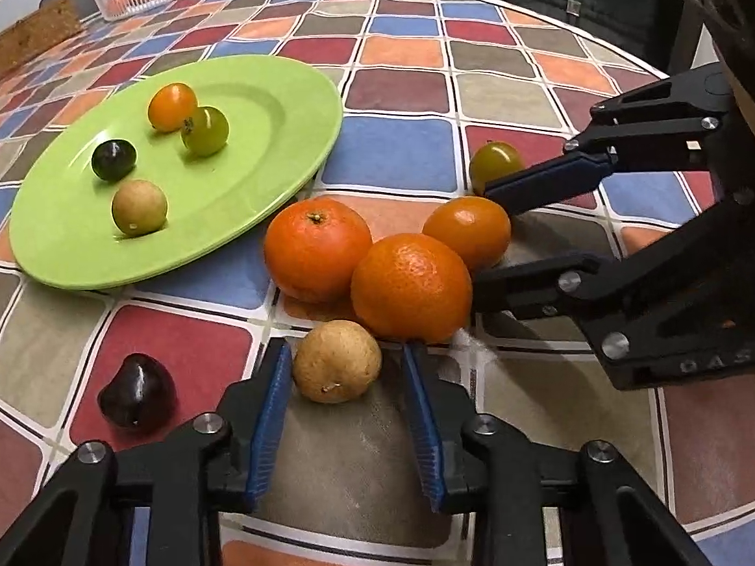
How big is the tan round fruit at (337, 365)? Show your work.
Physical span: about 2.4 cm
Endpoints: (307, 335), (364, 392)
Span in pixels = sqrt((364 - 307)^2 + (392 - 335)^2) = 81 px
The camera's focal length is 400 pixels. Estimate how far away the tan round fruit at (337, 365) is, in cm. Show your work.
Distance from the camera = focal length * physical span / span in pixels = 400 * 2.4 / 81 = 11.9 cm
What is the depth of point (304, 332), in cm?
14.5
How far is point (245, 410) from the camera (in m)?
0.084
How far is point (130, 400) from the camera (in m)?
0.110
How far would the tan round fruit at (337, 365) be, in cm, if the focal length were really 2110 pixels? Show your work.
Distance from the camera = focal length * physical span / span in pixels = 2110 * 2.4 / 81 = 62.5 cm
